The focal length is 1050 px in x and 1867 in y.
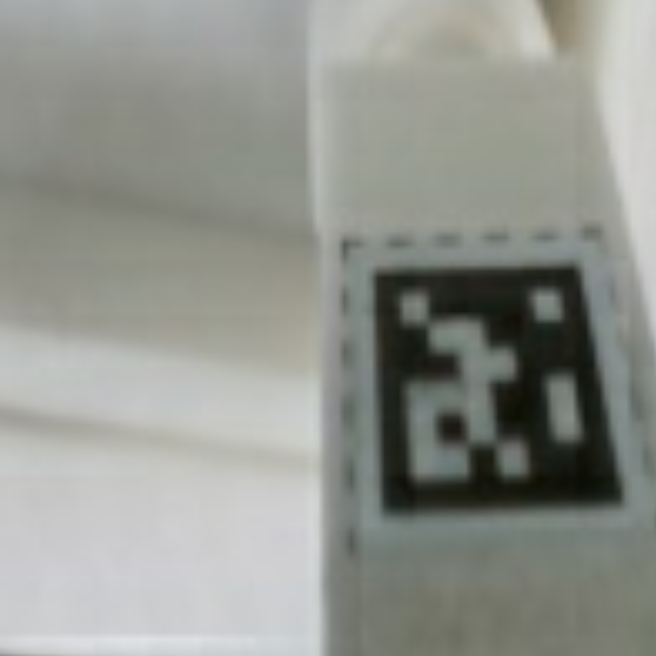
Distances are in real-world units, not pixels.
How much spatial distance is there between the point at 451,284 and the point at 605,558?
2.4 cm

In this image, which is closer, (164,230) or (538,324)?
(538,324)

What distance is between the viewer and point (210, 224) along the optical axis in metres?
0.167

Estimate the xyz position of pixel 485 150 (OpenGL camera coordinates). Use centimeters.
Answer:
(1.7, 1.1, -11.3)

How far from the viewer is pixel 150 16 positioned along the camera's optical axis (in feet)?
0.521

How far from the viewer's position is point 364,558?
8.5 cm

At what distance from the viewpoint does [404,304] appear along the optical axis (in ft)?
0.329

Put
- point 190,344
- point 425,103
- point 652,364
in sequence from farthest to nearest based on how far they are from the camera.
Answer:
point 190,344 → point 425,103 → point 652,364

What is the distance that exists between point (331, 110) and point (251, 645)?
0.054m

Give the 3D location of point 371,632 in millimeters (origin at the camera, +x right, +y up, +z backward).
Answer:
(3, -13, -81)

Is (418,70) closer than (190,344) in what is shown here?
Yes

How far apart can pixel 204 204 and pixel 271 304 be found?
0.054ft

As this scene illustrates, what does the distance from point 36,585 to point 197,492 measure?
23mm

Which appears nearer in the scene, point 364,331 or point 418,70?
point 364,331

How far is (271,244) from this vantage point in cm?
16.7

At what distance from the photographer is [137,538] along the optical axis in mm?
148

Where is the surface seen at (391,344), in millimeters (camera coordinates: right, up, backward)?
(6, -1, -97)

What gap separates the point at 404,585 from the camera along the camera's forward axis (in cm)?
8.3

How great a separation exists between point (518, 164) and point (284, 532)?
0.172ft

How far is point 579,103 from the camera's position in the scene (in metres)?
0.117

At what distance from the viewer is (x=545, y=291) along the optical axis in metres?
0.101

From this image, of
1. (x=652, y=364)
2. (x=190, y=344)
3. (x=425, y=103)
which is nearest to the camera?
(x=652, y=364)

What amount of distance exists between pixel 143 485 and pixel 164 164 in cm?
3.1
